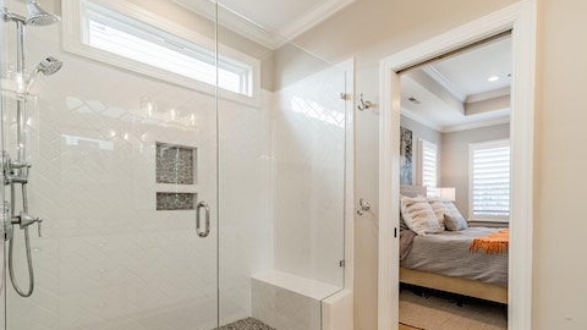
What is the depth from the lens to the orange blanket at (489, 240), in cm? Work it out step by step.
Edges: (469, 249), (509, 236)
Actual span across the view ~ 39.9 cm
Apparent span = sqrt((509 - 469)**2 + (249 - 236)**2) = 42 px
Focal length ~ 280 px
Depth = focal length * actual span / apparent span = 280 * 39.9 / 42 = 266.0 cm
